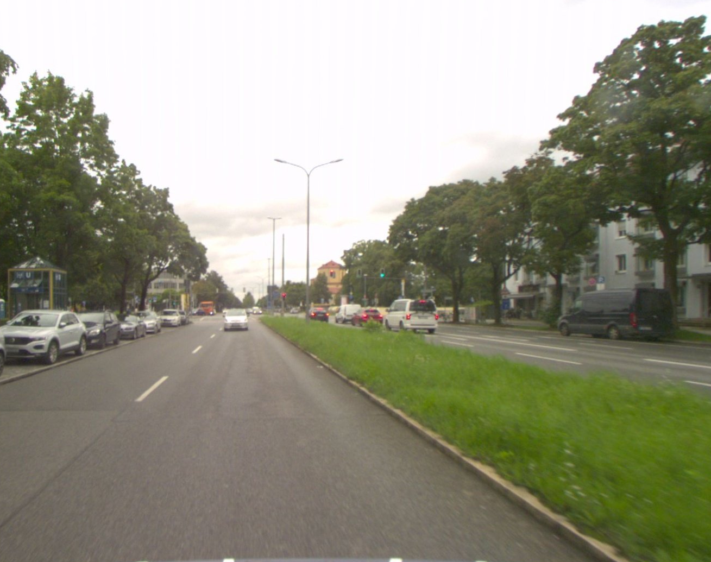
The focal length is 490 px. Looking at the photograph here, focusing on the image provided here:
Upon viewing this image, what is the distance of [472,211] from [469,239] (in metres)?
2.66

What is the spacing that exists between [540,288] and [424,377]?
50628mm

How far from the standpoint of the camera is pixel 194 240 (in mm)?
44634

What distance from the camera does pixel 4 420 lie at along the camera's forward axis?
20.9 feet

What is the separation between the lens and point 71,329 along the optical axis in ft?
45.0

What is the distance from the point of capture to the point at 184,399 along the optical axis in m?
8.45

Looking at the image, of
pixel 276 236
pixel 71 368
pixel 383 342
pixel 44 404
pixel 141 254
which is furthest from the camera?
pixel 276 236

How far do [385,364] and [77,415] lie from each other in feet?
19.9

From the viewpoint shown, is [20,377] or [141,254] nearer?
[20,377]

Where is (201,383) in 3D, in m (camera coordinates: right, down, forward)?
(-3.39, 2.22, 10.23)

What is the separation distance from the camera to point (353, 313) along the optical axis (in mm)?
47111

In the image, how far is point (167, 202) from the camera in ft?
133

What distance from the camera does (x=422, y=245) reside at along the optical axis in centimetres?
4827

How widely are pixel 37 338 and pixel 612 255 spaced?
46.0 metres

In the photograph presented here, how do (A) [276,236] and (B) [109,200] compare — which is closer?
(B) [109,200]

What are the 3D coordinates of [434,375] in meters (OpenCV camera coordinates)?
(1.23, 1.68, 9.23)

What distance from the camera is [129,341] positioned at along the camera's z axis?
22.3m

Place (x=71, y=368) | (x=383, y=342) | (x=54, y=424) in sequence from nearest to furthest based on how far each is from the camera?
(x=54, y=424)
(x=71, y=368)
(x=383, y=342)

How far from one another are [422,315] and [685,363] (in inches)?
555

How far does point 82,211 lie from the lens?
92.4 feet

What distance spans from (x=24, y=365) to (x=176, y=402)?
7.55 metres

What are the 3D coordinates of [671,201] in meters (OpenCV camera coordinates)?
(14.20, -3.64, 28.49)

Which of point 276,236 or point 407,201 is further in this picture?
point 276,236
